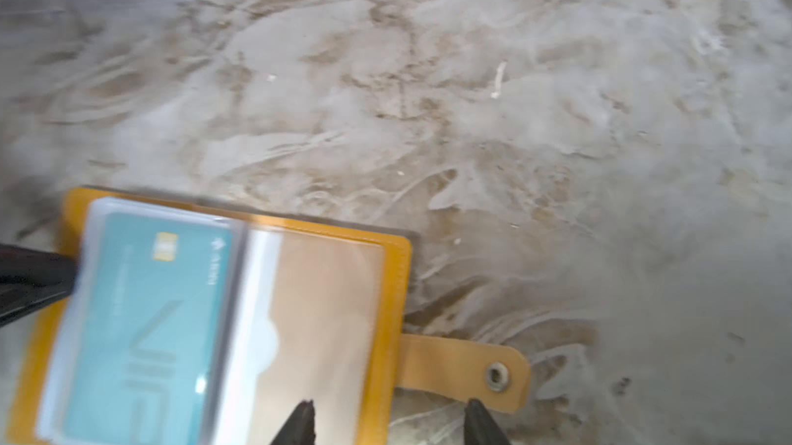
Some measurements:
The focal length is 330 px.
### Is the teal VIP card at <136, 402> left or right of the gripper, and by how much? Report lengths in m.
0.102 meters to the left, more or less.

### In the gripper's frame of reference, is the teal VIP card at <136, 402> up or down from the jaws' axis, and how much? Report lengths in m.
The gripper should go 0.032 meters down.

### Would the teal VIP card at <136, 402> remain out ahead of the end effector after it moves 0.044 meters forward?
No

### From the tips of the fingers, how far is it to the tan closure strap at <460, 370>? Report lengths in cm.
Distance is 4.5 centimeters.

